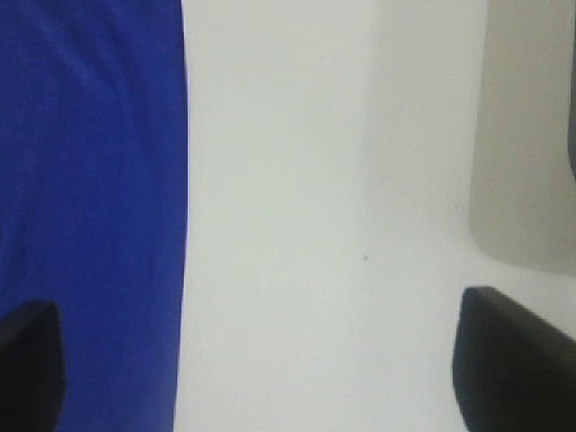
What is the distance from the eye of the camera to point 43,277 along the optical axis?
0.47 metres

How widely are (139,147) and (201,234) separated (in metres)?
0.08

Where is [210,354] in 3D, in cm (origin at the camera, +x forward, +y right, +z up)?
(47.4, -5.7, -10.0)

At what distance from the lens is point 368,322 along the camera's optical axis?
19.13 inches

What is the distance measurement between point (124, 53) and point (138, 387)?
25.7 centimetres

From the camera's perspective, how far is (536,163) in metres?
0.48

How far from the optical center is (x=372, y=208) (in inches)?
19.82

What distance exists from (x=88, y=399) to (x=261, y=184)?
20.0 centimetres

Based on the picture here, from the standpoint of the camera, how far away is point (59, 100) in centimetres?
49.8

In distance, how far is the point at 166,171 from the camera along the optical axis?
494 millimetres

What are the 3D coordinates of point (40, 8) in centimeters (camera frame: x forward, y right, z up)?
(50.9, -20.3, 17.0)

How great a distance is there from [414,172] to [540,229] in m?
0.10

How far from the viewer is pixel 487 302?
113 millimetres

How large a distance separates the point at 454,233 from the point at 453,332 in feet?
0.24

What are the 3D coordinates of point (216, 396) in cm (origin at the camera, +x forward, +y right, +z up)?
(46.9, -5.1, -12.9)

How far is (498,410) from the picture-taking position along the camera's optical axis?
10.8 centimetres

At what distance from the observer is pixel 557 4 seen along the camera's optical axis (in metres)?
0.48

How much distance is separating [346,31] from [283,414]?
0.31 meters
